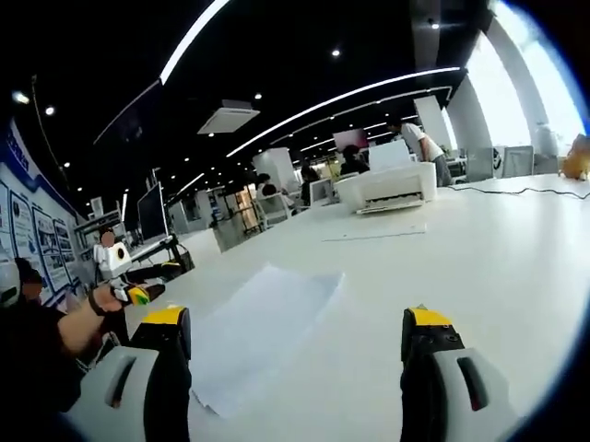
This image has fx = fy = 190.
If I drew a straight line from the point at (261, 388) to the point at (300, 336), how long would it be?
[A] 8.8 centimeters
[B] 17.8 centimeters
Answer: [A] 8.8 centimeters
Is the gap between the camera and the point at (392, 300) smaller than 10 centimeters?
[A] No
[B] Yes
Answer: [A] No
What depth would a depth sensor at the camera report for the point at (261, 388)?
[A] 45.8 centimeters
[B] 25.9 centimeters
[C] 14.6 centimeters
Answer: [C] 14.6 centimeters
What distance separates the point at (222, 356) from the point at (265, 198)?
[A] 1189.0 centimeters
[B] 146.1 centimeters
[C] 591.1 centimeters
[D] 293.9 centimeters
Answer: [D] 293.9 centimeters
Distance of the point at (426, 292) from the lens?
[A] 30.0 centimeters
[B] 21.1 centimeters
[C] 42.5 centimeters
Answer: [B] 21.1 centimeters
I'd like the distance from the camera to the point at (419, 84).
[A] 321.7 centimeters
[B] 179.4 centimeters
[C] 577.0 centimeters
Answer: [A] 321.7 centimeters
What's the depth of the point at (265, 198) in this frame?
[A] 305.8 centimeters
[B] 1251.2 centimeters
[C] 151.2 centimeters
[D] 618.6 centimeters
Answer: [A] 305.8 centimeters
How far into the scene is the point at (222, 356), counting from the camera?
[A] 10.1 centimeters
[B] 20.3 centimeters
Answer: [B] 20.3 centimeters
